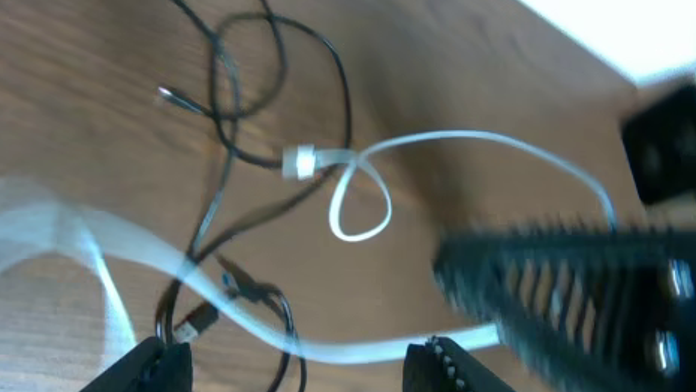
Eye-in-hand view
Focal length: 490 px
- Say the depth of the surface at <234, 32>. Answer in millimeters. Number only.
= 417
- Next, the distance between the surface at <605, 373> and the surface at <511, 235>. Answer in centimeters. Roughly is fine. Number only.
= 5
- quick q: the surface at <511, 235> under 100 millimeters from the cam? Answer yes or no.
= No
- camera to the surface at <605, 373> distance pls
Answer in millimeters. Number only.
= 141
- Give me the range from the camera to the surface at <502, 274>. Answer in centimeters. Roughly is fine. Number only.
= 15
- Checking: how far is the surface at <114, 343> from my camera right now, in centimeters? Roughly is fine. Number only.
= 32
